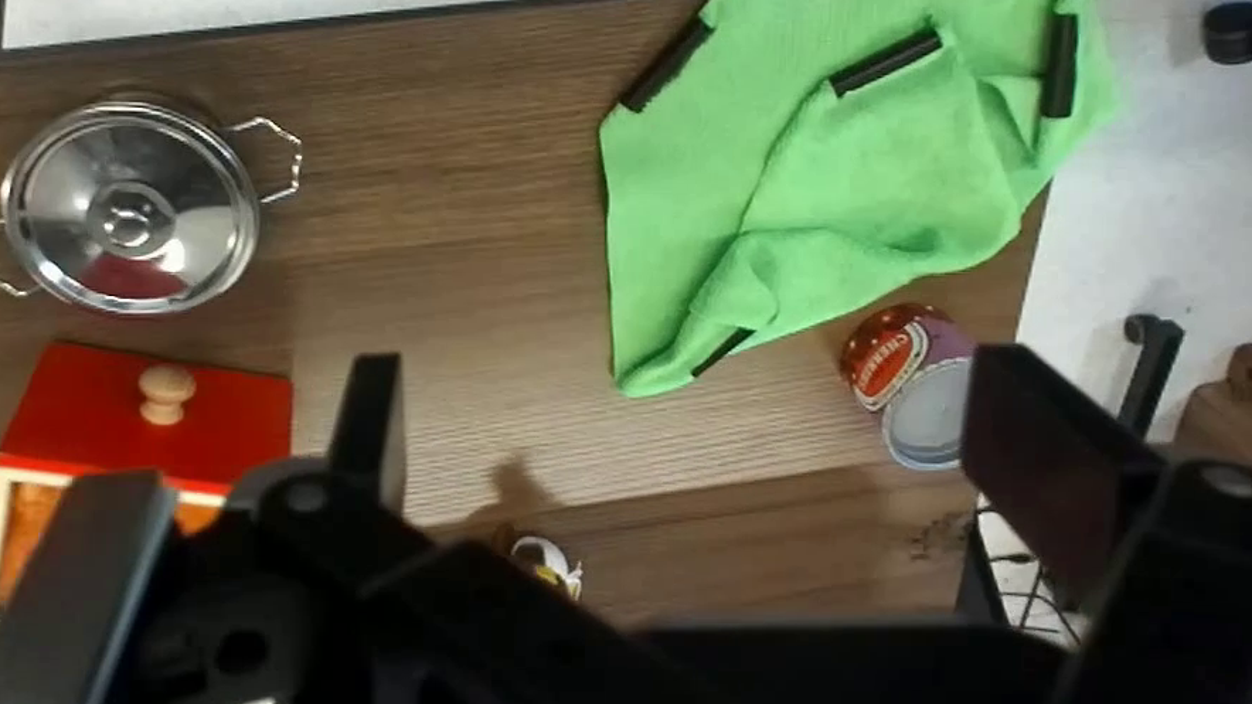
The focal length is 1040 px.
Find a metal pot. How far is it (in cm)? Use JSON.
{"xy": [126, 220], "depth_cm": 43.9}
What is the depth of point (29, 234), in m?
0.440
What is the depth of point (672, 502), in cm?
60.0
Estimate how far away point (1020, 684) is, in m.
0.088
